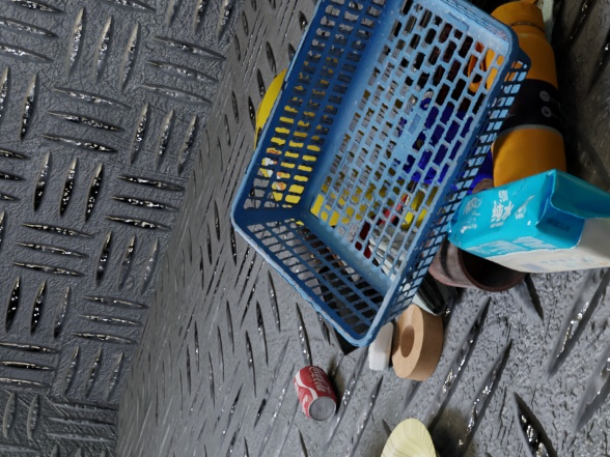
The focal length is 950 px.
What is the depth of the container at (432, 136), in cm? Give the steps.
Edge pixels: (396, 140), (493, 140)
True span across the line of sight ≈ 11.4 cm
Span in the image = 493 - 396 = 97 px
Distance from the camera = focal length × true span / span in the image = 950 × 11.4 / 97 = 111.6 cm
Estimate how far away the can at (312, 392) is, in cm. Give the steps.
Edge pixels: (306, 365), (324, 420)
True span across the line of sight ≈ 9.0 cm
Span in the image = √((324 - 306)² + (420 - 365)²) = 58 px
Distance from the camera = focal length × true span / span in the image = 950 × 9.0 / 58 = 147.4 cm
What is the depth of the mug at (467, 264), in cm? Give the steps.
Edge pixels: (485, 178), (485, 292)
True span across the line of sight ≈ 12.6 cm
Span in the image = 292 - 178 = 114 px
Distance from the camera = focal length × true span / span in the image = 950 × 12.6 / 114 = 105.0 cm
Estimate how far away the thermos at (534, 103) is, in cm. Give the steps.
Edge pixels: (500, 5), (521, 179)
True span across the line of sight ≈ 18.6 cm
Span in the image = √((521 - 500)² + (179 - 5)²) = 175 px
Distance from the camera = focal length × true span / span in the image = 950 × 18.6 / 175 = 101.0 cm
